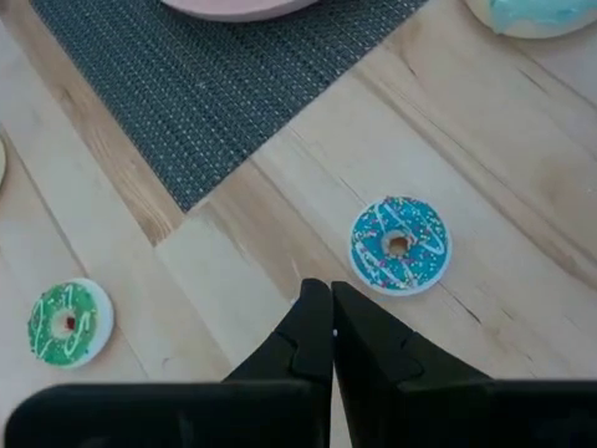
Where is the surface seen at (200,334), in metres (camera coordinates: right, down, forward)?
(-0.053, 0.060, 0.219)

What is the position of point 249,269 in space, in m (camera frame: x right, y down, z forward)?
(-0.027, 0.025, 0.222)

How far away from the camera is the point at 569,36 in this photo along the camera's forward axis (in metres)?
0.217

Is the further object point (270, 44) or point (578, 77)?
point (270, 44)

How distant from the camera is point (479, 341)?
19.0cm

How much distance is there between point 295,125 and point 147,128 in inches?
3.89

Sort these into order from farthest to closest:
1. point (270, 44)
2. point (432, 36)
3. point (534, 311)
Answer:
point (270, 44) > point (432, 36) > point (534, 311)

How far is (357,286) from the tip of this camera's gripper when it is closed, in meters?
0.102

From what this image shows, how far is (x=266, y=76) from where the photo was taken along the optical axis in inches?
9.85

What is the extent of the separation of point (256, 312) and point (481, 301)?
0.113m

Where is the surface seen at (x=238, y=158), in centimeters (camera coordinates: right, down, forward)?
(-3.6, -3.9, 24.0)

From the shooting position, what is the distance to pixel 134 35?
28.2 centimetres

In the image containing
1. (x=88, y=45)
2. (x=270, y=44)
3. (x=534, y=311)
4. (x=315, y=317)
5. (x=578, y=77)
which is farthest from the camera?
(x=88, y=45)

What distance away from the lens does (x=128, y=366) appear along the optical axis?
22.3cm

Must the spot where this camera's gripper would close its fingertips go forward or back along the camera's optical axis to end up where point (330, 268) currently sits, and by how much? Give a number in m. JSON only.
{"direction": "forward", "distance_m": 0.104}

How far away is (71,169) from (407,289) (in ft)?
0.743

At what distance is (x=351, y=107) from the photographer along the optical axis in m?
0.234

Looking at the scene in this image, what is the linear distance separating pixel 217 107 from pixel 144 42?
3.21 inches

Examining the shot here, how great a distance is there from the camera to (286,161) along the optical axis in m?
0.234

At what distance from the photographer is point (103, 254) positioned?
9.63 inches

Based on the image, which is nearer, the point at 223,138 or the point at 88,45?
the point at 223,138

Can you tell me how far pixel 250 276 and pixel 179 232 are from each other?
0.053 meters

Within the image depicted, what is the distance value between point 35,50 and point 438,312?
336 millimetres

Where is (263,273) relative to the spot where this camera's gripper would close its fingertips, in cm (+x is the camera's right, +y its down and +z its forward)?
(-2.8, 0.8, 11.1)

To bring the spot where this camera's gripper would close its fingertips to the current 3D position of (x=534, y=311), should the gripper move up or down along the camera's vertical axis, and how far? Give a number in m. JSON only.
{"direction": "down", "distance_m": 0.021}

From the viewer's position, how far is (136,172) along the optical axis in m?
0.254

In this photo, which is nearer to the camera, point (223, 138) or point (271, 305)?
point (271, 305)
